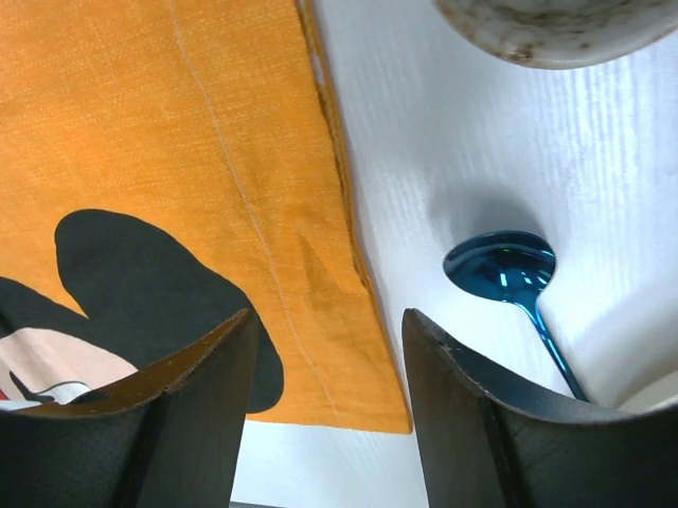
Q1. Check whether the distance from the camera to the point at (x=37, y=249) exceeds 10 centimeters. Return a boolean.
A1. true

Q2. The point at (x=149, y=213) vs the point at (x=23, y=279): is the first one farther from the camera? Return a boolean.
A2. false

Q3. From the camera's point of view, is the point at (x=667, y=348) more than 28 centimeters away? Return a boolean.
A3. false

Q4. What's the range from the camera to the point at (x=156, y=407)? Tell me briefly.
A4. Somewhere near 6.6 centimeters.

